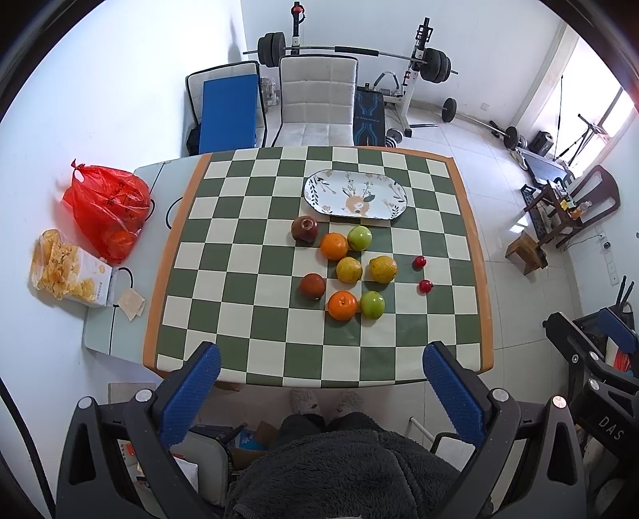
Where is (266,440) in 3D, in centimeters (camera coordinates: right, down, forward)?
(-28.3, 87.4, 101.9)

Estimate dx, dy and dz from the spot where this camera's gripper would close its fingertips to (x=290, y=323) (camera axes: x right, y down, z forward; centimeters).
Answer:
(-6.6, 8.0, 39.3)

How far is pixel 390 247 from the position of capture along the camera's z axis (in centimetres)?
59.7

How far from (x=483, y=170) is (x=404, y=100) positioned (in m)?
0.975

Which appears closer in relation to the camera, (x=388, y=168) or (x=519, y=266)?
(x=388, y=168)

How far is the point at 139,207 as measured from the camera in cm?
56.4

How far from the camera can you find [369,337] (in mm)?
516

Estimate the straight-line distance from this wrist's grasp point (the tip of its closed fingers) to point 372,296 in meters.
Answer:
0.388

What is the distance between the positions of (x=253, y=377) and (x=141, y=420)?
0.466 metres

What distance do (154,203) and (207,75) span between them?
32.90 inches

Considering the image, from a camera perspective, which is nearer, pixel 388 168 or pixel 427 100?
pixel 388 168

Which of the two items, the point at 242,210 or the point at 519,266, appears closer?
the point at 242,210

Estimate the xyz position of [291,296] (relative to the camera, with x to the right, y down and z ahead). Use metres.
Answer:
(-0.067, 0.056, 0.547)

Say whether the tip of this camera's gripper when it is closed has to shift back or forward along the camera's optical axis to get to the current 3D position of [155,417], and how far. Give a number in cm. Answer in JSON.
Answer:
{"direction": "back", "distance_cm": 6.9}

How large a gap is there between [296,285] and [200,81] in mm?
1237

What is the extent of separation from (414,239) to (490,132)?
9.191 feet

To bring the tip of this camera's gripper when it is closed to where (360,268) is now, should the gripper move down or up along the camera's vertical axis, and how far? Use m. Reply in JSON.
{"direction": "up", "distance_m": 0.040}

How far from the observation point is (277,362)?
0.492 meters

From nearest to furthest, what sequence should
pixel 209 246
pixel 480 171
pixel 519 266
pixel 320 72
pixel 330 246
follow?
pixel 330 246 → pixel 209 246 → pixel 320 72 → pixel 519 266 → pixel 480 171

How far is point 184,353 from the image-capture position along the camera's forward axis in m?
0.487

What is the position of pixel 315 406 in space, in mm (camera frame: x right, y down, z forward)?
(-27, 630, 1018)

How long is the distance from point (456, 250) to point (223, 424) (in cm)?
130.2

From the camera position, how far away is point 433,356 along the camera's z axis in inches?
4.00

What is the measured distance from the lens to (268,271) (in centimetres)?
56.6

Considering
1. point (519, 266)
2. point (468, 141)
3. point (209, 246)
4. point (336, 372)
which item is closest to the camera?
point (336, 372)

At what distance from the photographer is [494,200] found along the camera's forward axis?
163.2 centimetres

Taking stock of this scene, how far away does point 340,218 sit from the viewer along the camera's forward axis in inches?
24.54
